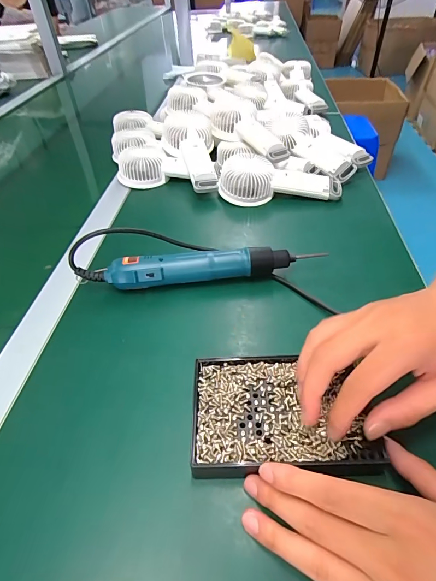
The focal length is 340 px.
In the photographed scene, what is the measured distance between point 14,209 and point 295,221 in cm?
114.5

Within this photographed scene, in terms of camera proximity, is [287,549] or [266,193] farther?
[266,193]

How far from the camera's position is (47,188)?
49.39 inches

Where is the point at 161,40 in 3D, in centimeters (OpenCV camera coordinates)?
(-36.2, -160.0, 214.6)

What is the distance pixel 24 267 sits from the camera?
134.1cm

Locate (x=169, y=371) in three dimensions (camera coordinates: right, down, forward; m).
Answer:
(-0.051, 0.084, 0.347)

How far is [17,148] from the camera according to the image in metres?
1.07

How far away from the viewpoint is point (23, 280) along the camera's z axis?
4.440ft

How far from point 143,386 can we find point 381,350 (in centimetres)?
22.1

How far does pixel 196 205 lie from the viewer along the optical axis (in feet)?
1.71

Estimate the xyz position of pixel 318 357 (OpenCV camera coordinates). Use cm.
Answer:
(7.2, 4.8, 23.9)

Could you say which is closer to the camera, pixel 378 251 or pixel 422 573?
pixel 422 573

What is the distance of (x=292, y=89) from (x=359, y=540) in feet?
2.88

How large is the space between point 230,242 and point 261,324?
136mm

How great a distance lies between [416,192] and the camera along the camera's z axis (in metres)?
1.88

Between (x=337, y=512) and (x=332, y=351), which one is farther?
(x=332, y=351)

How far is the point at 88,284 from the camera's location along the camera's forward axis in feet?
1.24

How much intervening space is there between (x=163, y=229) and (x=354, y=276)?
10.44 inches

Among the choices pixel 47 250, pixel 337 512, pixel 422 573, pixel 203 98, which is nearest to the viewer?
pixel 422 573

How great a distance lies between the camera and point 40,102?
1031 millimetres

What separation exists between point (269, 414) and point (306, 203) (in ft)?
1.14

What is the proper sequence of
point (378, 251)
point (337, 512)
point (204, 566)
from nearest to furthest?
point (337, 512)
point (204, 566)
point (378, 251)

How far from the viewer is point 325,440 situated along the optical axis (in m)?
0.24
